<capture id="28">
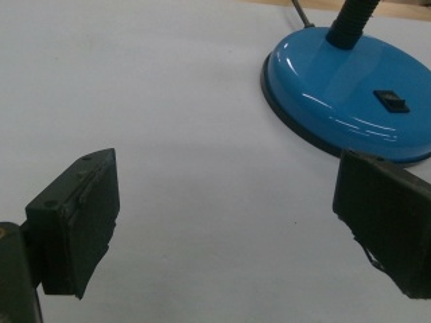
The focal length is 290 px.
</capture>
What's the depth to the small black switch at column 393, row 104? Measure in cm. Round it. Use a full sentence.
Looking through the camera, the small black switch at column 393, row 104 is about 20 centimetres away.
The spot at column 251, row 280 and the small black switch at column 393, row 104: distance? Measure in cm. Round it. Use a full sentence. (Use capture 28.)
The direct distance between the spot at column 251, row 280 and the small black switch at column 393, row 104 works out to 15 centimetres.
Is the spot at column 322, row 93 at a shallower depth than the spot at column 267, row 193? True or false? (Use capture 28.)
False.
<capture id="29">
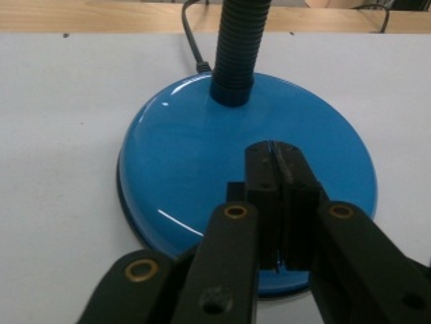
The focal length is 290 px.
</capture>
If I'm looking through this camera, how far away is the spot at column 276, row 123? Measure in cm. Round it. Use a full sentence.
The spot at column 276, row 123 lies at roughly 16 centimetres from the camera.
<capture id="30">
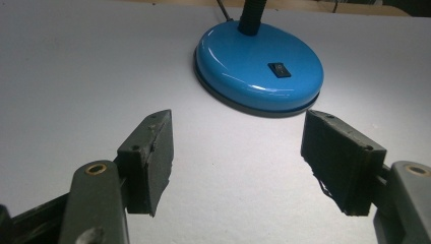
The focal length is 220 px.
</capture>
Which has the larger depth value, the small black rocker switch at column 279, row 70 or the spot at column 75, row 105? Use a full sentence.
Of the small black rocker switch at column 279, row 70 and the spot at column 75, row 105, the one farther from the camera is the small black rocker switch at column 279, row 70.
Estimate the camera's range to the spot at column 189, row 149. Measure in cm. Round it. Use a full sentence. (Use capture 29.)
The distance from the camera to the spot at column 189, row 149 is 15 centimetres.
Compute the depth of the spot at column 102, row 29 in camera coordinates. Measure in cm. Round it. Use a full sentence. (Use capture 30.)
From the lens, the spot at column 102, row 29 is about 26 centimetres away.
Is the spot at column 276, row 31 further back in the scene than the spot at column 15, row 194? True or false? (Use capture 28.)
True.
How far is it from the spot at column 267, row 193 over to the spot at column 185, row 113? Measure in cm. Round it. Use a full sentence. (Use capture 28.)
The Euclidean distance from the spot at column 267, row 193 to the spot at column 185, row 113 measures 8 centimetres.
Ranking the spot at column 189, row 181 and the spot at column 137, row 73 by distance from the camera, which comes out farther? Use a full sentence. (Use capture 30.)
Checking the spot at column 189, row 181 against the spot at column 137, row 73, the farther from the camera turns out to be the spot at column 137, row 73.
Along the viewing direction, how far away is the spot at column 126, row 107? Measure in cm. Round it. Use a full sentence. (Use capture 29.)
The photo places the spot at column 126, row 107 at a depth of 19 centimetres.
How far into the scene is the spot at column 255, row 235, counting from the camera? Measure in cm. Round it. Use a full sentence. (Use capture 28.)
The depth of the spot at column 255, row 235 is 15 centimetres.
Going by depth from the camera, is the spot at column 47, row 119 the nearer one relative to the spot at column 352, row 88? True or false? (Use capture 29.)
True.
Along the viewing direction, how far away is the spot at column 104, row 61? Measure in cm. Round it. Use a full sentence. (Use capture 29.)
The distance between the lens and the spot at column 104, row 61 is 22 centimetres.
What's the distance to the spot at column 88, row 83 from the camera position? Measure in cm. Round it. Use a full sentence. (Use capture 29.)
Looking through the camera, the spot at column 88, row 83 is about 21 centimetres away.
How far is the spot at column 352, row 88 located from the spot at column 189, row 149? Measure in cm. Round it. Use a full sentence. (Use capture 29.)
The spot at column 352, row 88 and the spot at column 189, row 149 sit about 16 centimetres from each other.
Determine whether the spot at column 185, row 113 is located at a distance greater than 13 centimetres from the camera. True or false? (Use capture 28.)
True.
